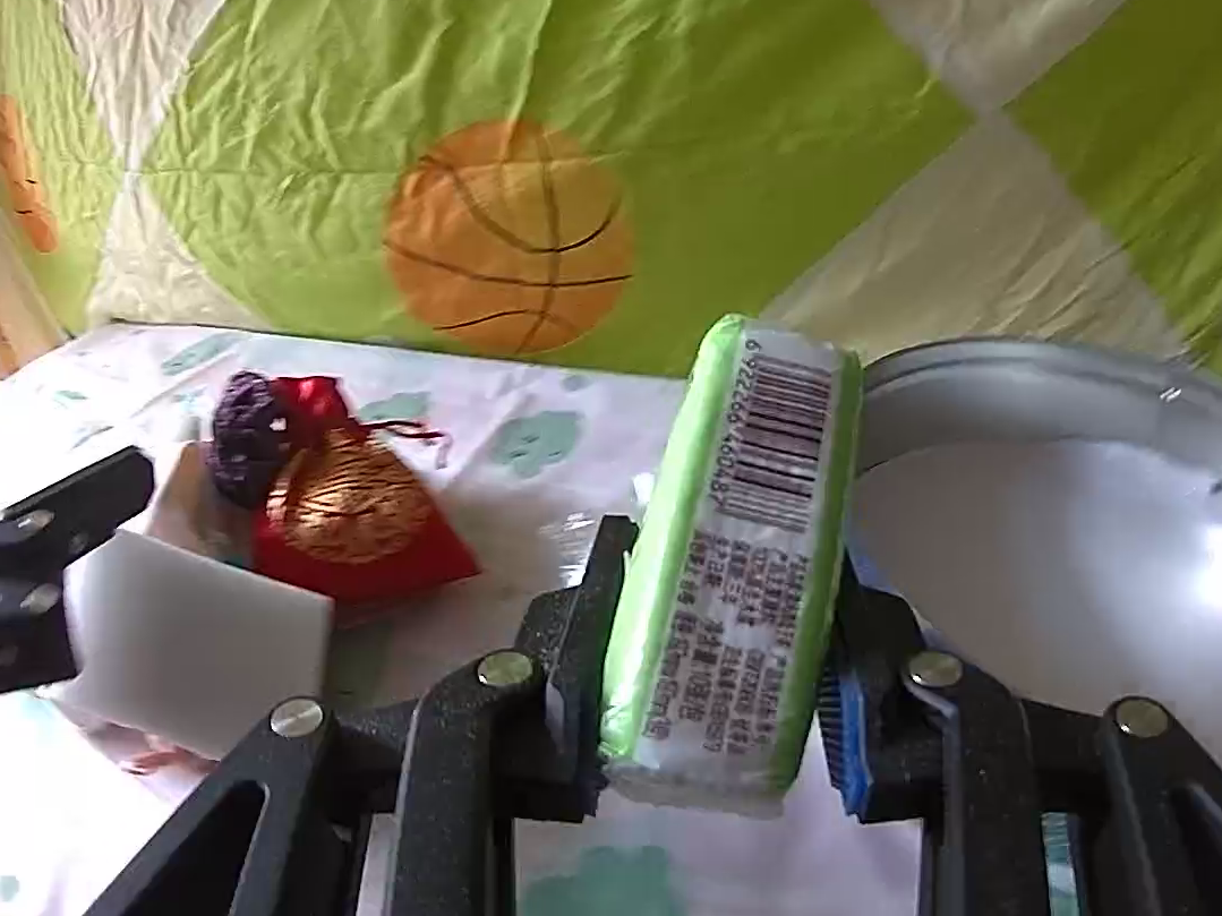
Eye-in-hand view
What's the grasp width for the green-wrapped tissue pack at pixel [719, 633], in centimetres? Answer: 2.7 centimetres.
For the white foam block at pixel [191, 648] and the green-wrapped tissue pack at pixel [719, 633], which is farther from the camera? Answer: The white foam block.
